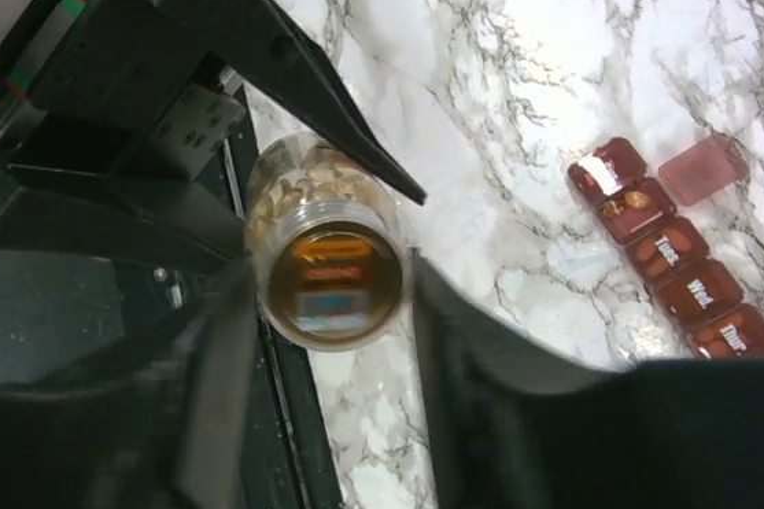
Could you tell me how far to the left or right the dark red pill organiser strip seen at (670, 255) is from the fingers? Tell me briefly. 19 cm to the right, roughly.
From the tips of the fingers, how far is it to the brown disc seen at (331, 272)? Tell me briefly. roughly 1 cm
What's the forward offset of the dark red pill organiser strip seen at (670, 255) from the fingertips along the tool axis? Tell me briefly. Estimated 9 cm.
